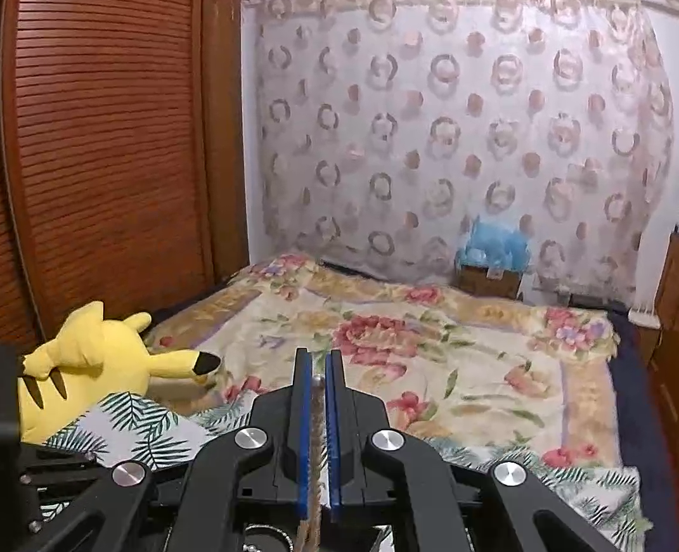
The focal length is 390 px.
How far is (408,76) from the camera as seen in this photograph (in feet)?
5.870

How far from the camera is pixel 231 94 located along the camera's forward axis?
2.060 metres

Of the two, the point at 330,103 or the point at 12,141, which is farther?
the point at 330,103

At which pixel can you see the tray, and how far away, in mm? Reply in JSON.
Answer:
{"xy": [371, 549], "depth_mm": 257}

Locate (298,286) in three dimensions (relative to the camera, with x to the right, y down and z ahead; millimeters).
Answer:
(-151, 40, 1434)

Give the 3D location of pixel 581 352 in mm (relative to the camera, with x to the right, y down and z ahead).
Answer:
(761, 243, 1044)

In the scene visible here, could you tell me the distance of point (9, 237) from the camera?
714mm

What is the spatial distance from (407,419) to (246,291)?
751mm

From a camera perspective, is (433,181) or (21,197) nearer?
(21,197)

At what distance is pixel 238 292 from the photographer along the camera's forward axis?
133.7 centimetres

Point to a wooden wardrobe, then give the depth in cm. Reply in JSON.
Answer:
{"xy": [4, 156], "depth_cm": 63.3}

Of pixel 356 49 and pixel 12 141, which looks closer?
pixel 12 141

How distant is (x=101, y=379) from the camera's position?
66.6 cm

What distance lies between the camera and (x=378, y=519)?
69 mm

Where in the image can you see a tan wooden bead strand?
(316, 447)

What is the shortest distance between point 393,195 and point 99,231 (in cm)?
149.9

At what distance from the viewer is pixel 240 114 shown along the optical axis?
2.173m

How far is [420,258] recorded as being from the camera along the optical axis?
83.82 inches

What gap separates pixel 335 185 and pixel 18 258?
1691 millimetres

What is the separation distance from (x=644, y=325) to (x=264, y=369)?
5.975 feet
